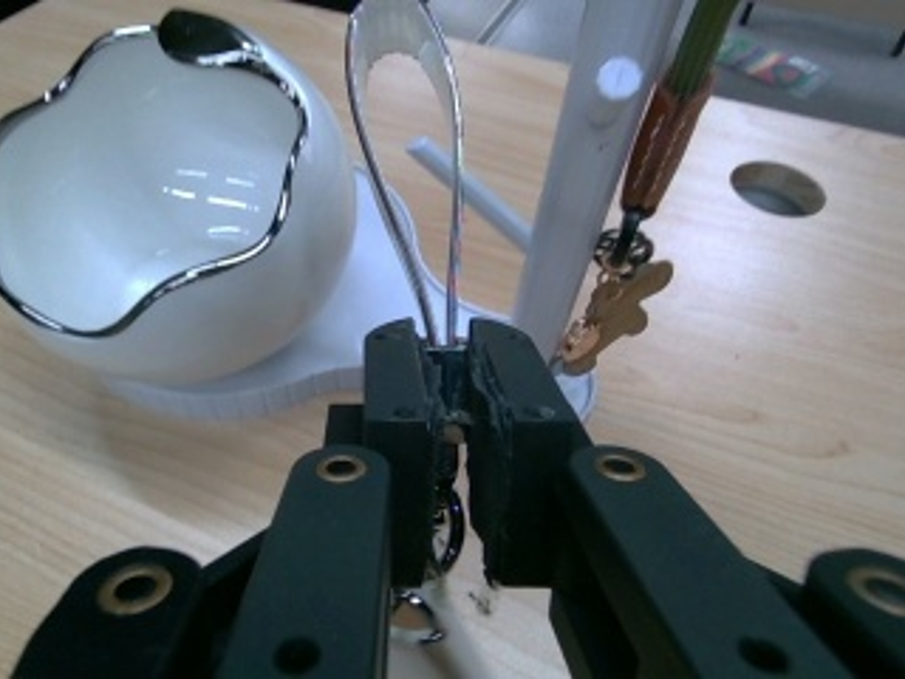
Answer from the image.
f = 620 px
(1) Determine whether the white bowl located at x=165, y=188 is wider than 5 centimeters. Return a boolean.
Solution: True
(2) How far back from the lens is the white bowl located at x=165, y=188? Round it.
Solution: 26 centimeters.
